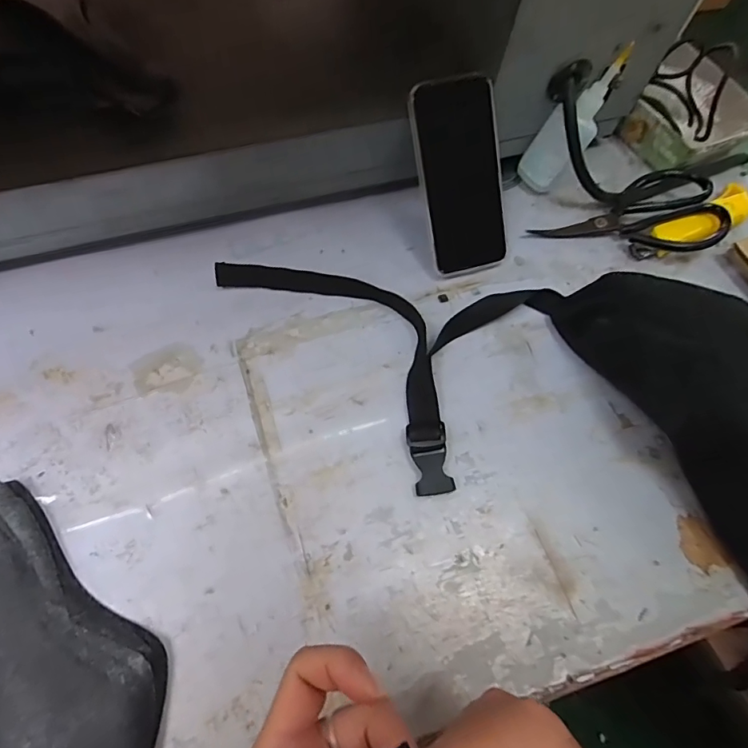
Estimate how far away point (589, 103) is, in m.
0.445
